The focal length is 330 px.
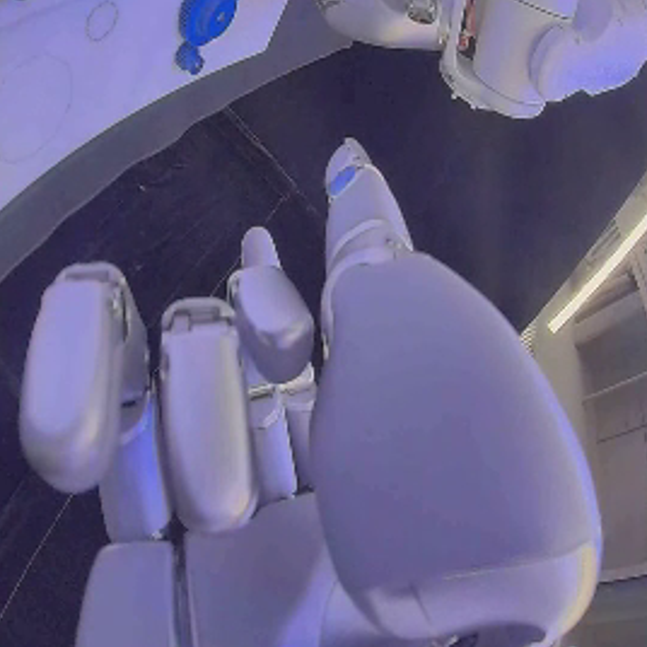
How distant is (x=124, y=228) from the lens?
784 millimetres

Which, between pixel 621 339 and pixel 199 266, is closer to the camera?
pixel 199 266

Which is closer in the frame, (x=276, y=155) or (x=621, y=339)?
(x=276, y=155)

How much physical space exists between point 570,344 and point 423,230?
213.8 centimetres

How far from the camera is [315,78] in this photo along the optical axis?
890 millimetres

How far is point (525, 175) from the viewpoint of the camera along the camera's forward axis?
3.054ft

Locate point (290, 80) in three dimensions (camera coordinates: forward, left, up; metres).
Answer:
(0.891, 0.110, 0.594)

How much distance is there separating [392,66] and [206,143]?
590 millimetres

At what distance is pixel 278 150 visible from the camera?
0.991 meters

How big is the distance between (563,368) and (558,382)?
5.56 inches

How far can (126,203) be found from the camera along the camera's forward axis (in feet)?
2.589

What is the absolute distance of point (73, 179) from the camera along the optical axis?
226mm

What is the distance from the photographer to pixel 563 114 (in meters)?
0.798

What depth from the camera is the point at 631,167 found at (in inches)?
32.01

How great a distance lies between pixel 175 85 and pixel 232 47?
86 millimetres

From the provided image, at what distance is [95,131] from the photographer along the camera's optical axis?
211 millimetres

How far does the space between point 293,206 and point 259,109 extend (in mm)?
274

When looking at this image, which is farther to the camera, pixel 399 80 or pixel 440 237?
pixel 440 237

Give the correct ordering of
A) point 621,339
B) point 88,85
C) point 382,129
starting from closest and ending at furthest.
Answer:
point 88,85 → point 382,129 → point 621,339

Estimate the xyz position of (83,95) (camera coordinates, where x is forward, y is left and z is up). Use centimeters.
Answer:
(17.3, 17.3, 12.4)

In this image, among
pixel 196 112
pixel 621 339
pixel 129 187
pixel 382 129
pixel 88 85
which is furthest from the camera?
pixel 621 339

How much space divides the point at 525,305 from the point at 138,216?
4.535 ft

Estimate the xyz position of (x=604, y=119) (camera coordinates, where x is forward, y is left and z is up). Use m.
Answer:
(0.765, -0.963, 0.556)
